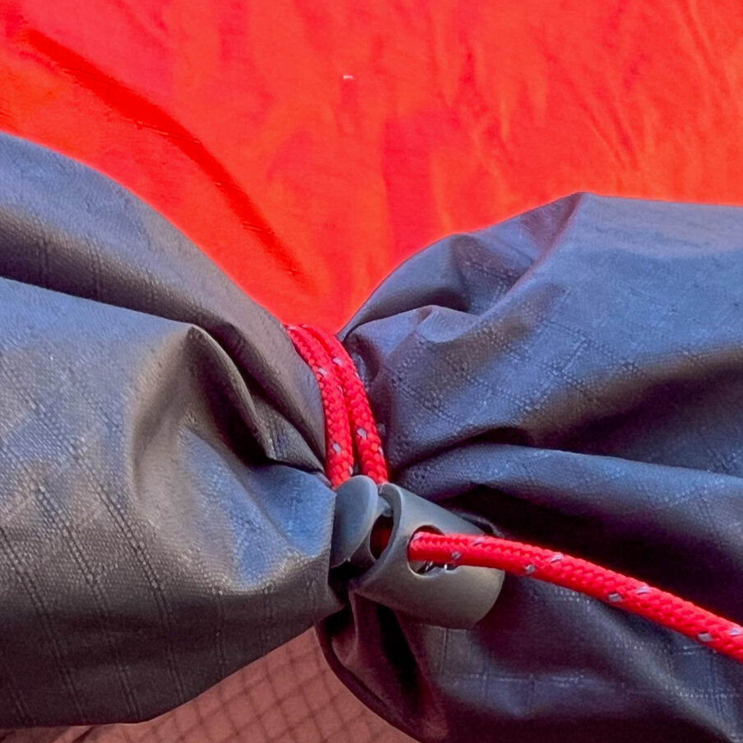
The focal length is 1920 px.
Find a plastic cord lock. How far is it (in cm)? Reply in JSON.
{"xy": [391, 563], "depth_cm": 22.3}
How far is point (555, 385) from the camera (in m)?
0.242
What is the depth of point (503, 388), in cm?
24.4
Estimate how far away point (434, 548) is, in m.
0.224
